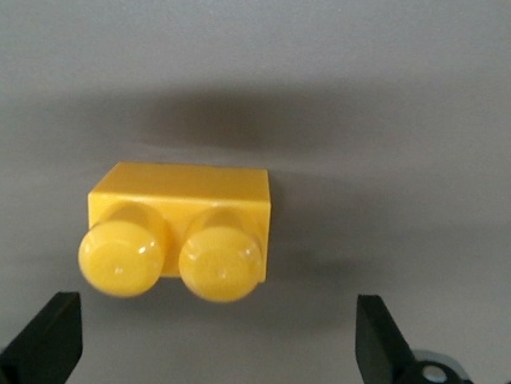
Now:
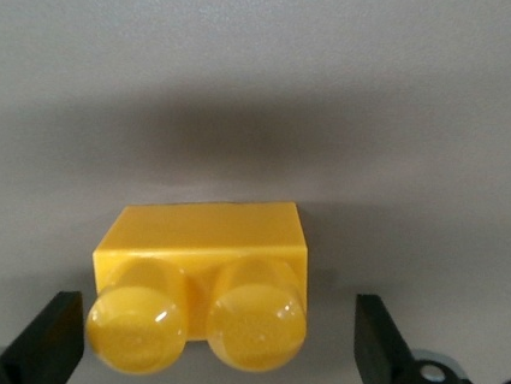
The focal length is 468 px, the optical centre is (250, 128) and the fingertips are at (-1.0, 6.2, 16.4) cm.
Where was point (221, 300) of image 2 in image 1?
[192, 239]
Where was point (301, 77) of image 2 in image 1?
[280, 60]
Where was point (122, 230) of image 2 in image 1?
[114, 179]
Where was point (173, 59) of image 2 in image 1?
[169, 36]
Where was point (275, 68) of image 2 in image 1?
[258, 50]
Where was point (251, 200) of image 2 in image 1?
[229, 165]
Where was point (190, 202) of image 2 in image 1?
[175, 163]
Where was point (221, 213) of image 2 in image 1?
[201, 172]
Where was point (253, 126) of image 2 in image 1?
[235, 101]
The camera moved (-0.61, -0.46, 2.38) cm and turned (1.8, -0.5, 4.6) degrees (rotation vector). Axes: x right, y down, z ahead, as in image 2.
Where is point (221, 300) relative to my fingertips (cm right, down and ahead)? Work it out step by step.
In image 1: (192, 239)
Lens distortion: small
With the camera's turn undone = (192, 239) rotated by (-1.8, 0.5, -4.6) degrees = (205, 259)
Disparity in y = 259 − 300 = -41 px
Pixels from centre = 259 − 128 = 131 px
Depth = (focal length × move down − pixels from centre × move ahead) / disparity = (468 × (-0.46) − 131 × 2.38) / (-41) = (-215.28 − 311.78) / (-41) = -527.06 / (-41) = 12.9 cm
Right of the camera = (x − centre x) × depth / focal length = (221 − 250) × 12.9 / 468 = -0.8 cm
Down from the camera = (y − centre y) × depth / focal length = (300 − 128) × 12.9 / 468 = 4.7 cm
Offset = (right, down, depth) − fingertips = (-0.8, 4.7, 12.9) − (-1.0, 6.2, 16.4) = (0.2, -1.5, -3.5) cm
Between the fingers? maybe
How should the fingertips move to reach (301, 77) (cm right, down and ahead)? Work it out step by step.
In image 1: (280, 60)
Lens distortion: small
With the camera's turn undone = (280, 60) rotated by (-1.8, 0.5, -4.6) degrees = (279, 73)
Disparity in x = 279 − 301 = -22 px
Pixels from centre = 279 − 250 = 29 px
Depth = (focal length × move right − pixels from centre × move ahead) / disparity = (468 × (-0.61) − 29 × 2.38) / (-22) = (-285.48 − 69.02) / (-22) = -354.5 / (-22) = 16.1 cm
Right of the camera = (x − centre x) × depth / focal length = (301 − 250) × 16.1 / 468 = 1.8 cm
Down from the camera = (y − centre y) × depth / focal length = (77 − 128) × 16.1 / 468 = -1.8 cm
Offset = (right, down, depth) − fingertips = (1.8, -1.8, 16.1) − (-1.0, 6.2, 16.4) = (2.8, -8.0, -0.3) cm
Between the fingers? no
